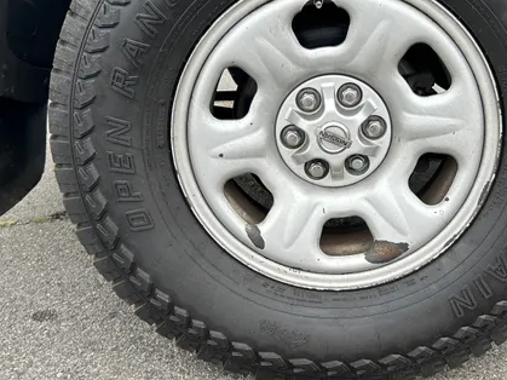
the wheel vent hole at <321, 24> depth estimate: 111 centimetres.
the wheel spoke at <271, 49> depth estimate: 104 centimetres.
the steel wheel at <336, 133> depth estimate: 105 centimetres.
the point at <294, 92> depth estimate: 106 centimetres.
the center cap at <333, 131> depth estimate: 105 centimetres.
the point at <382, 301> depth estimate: 107 centimetres.
